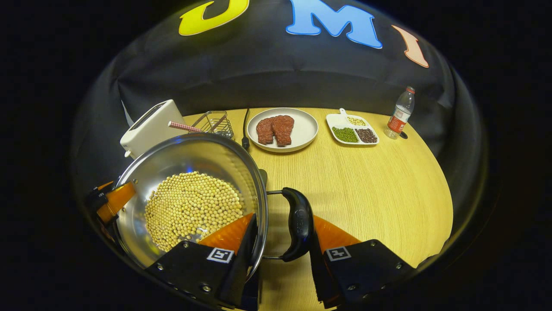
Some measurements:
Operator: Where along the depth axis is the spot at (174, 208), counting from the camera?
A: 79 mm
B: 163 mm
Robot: B
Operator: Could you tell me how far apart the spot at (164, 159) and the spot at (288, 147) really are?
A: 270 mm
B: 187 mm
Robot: A
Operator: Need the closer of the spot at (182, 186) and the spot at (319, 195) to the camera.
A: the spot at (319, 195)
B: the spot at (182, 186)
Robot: B
